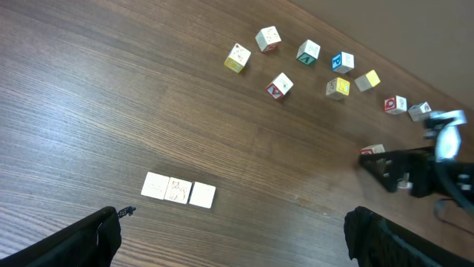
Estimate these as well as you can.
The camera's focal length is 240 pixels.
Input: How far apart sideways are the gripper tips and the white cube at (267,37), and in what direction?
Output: Right by 5.2 centimeters.
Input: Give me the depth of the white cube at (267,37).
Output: 41.8 centimeters.
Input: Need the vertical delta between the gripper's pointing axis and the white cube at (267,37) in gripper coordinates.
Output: Up by 3.9 centimeters.
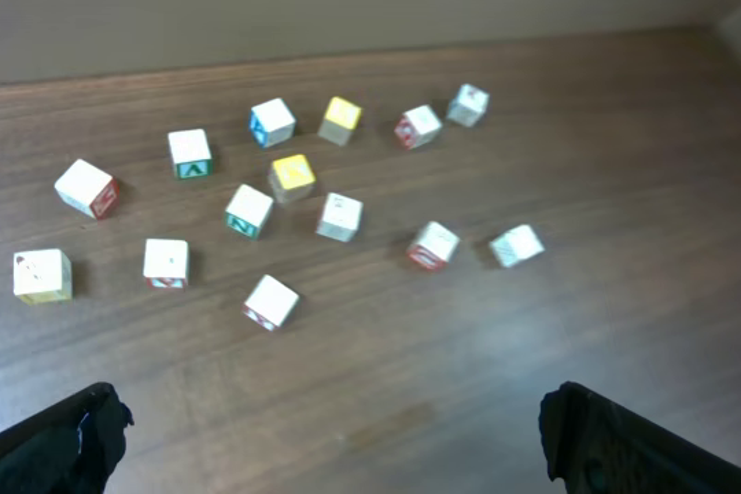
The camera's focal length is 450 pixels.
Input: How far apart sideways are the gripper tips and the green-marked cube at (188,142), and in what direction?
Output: Left by 12.9 centimeters.
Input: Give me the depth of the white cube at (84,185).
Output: 34.1 centimeters.
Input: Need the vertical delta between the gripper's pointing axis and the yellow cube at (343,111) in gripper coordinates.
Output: Up by 0.1 centimeters.
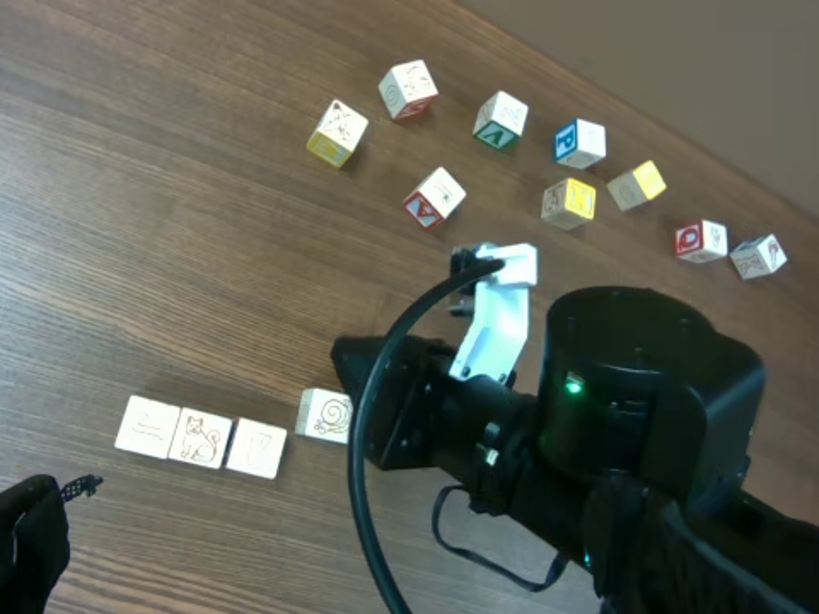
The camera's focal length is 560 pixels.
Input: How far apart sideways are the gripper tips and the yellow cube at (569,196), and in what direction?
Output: Right by 18.9 centimeters.
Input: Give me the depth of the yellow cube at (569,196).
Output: 45.2 centimeters.
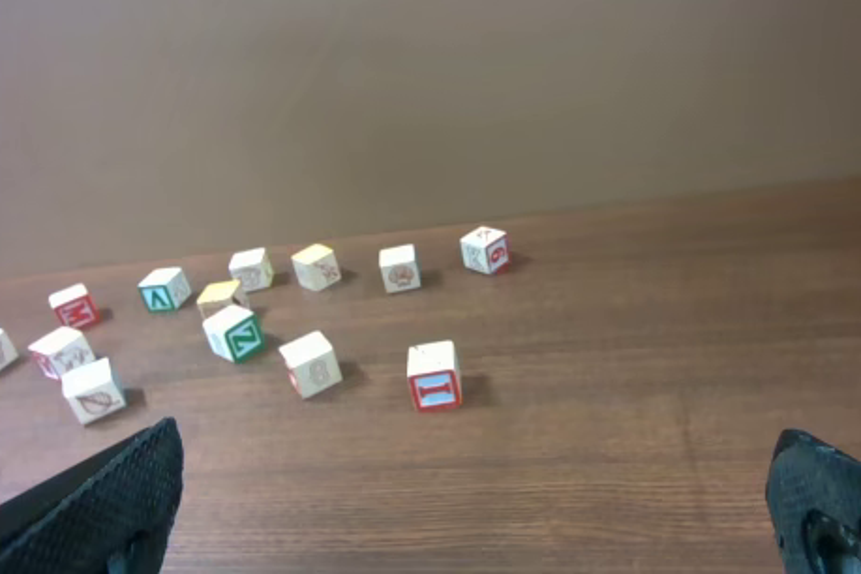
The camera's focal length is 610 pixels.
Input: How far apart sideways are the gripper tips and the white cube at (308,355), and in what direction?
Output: Left by 11.5 centimeters.
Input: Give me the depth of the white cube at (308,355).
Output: 41.0 centimeters.
